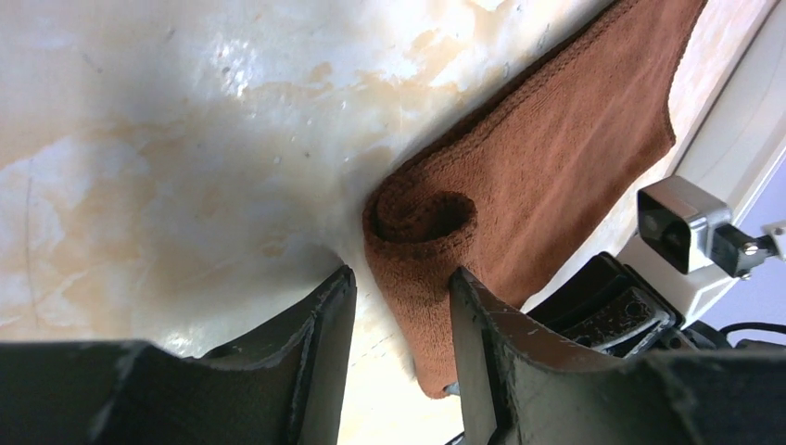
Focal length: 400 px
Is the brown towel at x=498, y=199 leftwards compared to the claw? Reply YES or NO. NO
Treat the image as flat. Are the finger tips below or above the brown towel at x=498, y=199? In the image, the finger tips are below the brown towel at x=498, y=199.
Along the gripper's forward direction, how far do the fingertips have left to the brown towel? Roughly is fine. Roughly 4 centimetres ahead of the tips.
